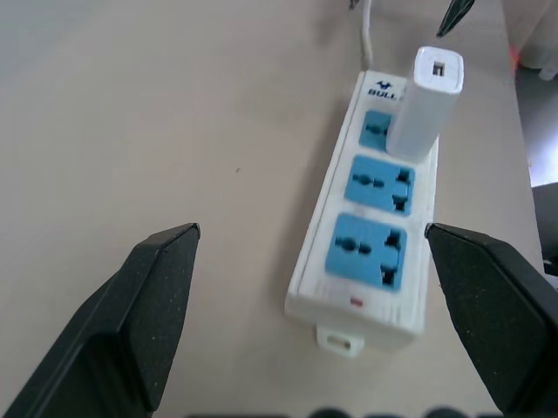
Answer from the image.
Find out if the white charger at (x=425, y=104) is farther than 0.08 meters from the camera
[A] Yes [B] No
[A] Yes
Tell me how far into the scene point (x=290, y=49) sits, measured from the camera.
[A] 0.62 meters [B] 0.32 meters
[B] 0.32 meters
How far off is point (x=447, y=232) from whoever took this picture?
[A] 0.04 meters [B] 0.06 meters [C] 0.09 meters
[C] 0.09 meters
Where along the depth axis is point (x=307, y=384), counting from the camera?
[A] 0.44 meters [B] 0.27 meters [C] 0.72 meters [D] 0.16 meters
[D] 0.16 meters
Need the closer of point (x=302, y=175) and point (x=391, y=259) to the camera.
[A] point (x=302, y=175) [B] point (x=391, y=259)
[B] point (x=391, y=259)
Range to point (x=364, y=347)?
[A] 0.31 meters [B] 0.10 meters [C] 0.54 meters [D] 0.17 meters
[D] 0.17 meters
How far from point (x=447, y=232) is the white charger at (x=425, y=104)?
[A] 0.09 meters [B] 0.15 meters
[A] 0.09 meters
